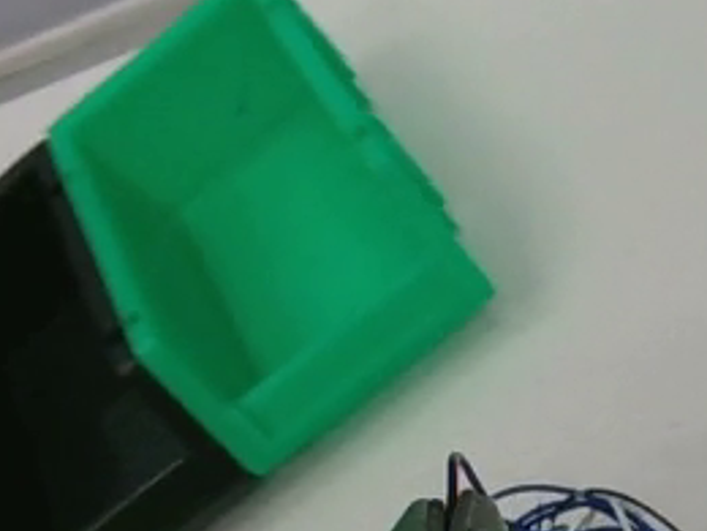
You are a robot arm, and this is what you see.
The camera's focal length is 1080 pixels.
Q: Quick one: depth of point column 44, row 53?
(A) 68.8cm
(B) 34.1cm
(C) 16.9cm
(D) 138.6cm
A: A
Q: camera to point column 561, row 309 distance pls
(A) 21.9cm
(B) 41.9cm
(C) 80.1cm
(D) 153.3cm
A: B
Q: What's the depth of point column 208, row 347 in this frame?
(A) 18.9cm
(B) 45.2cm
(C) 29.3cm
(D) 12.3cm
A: B
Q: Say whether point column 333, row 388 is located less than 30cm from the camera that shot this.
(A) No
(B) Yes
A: A
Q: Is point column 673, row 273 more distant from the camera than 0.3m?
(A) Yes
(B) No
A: A
